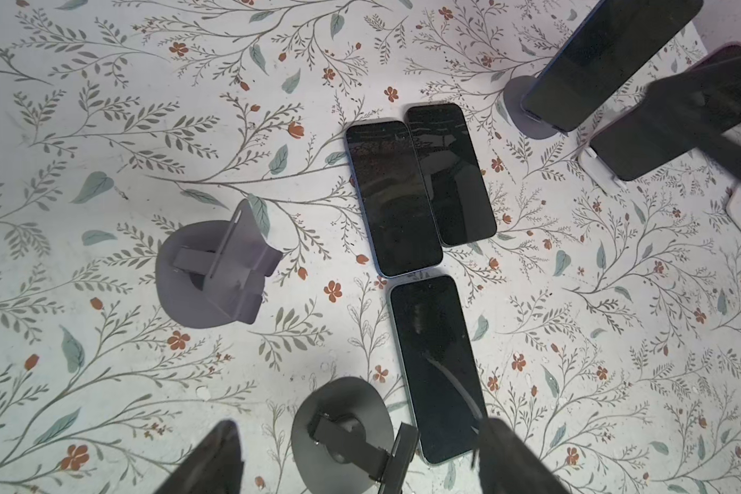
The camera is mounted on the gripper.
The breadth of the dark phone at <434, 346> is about 6.8 centimeters.
